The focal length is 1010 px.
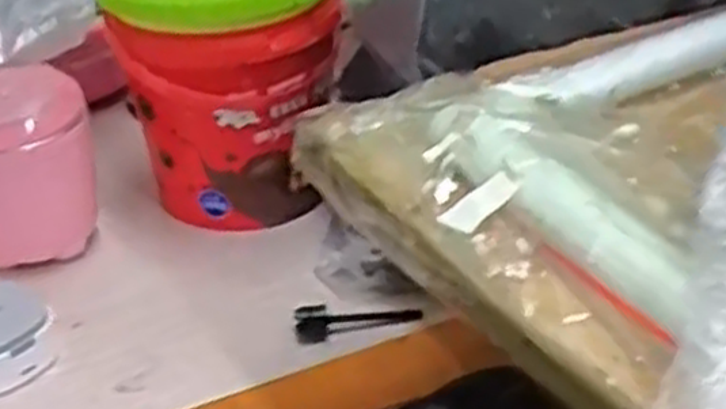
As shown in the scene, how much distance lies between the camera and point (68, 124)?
1.690 ft

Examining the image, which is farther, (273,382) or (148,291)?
(148,291)

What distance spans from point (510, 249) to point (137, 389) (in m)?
0.24

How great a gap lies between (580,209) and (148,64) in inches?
11.18

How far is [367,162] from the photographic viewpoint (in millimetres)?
351

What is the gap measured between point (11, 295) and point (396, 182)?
0.25 metres

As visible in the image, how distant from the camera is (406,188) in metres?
0.33

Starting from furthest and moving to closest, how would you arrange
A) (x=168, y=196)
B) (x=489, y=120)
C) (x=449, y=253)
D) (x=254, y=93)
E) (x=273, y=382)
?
(x=168, y=196) → (x=254, y=93) → (x=273, y=382) → (x=489, y=120) → (x=449, y=253)

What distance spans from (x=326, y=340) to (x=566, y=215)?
0.22 meters

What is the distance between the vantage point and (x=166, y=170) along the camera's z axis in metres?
0.57

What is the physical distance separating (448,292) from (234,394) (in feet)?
0.61

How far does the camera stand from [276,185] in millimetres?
570

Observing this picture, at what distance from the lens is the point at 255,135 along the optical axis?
1.782 ft

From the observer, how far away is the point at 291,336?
0.50 m

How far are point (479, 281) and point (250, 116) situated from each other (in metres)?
0.26

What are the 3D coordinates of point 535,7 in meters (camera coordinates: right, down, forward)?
(0.078, -0.089, 0.466)

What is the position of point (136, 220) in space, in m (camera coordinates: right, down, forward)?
(-0.135, 0.010, 0.594)

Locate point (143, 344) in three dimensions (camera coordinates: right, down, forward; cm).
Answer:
(-11.0, 7.0, 49.7)

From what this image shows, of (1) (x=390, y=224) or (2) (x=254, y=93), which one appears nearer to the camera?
(1) (x=390, y=224)

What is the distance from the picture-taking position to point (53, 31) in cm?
59.3

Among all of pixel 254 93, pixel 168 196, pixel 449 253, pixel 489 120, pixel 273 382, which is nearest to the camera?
pixel 449 253

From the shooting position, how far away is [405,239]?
0.33 meters
